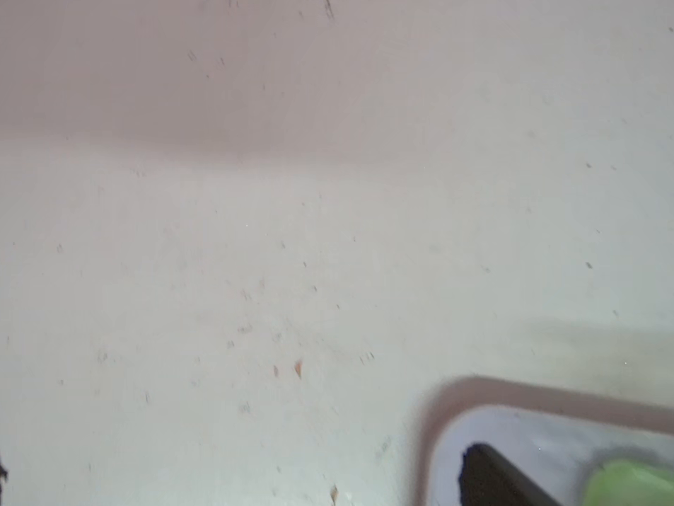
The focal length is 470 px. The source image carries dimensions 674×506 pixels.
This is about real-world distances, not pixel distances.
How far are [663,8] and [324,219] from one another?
22.8 cm

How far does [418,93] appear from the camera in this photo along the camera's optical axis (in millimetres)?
284

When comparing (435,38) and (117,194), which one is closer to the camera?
(117,194)

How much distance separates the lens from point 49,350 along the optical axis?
0.780 feet

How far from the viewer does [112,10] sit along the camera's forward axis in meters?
0.250

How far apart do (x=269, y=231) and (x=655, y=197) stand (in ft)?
0.698

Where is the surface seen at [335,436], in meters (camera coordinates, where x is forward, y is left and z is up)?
(0.267, 0.004, -0.090)

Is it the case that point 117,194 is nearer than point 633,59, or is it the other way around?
point 117,194

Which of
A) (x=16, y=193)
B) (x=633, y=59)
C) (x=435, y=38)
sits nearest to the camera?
(x=16, y=193)

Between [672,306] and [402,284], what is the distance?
143 mm

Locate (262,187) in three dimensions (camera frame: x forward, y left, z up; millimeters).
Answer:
(264, 43, 35)

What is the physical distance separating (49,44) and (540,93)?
0.287m

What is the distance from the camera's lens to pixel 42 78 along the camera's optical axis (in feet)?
0.790

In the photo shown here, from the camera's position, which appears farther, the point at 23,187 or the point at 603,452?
the point at 603,452

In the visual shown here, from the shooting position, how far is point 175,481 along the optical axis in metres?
0.250

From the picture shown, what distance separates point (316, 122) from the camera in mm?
272

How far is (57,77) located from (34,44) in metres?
0.025

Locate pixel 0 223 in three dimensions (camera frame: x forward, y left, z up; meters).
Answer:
(0.234, 0.190, 0.014)

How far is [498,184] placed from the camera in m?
0.290

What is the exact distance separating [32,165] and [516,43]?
0.944 feet

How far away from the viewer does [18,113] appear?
0.237 m

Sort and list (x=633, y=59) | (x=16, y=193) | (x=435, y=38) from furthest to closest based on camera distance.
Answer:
(x=633, y=59) > (x=435, y=38) > (x=16, y=193)

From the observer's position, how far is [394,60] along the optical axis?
282mm
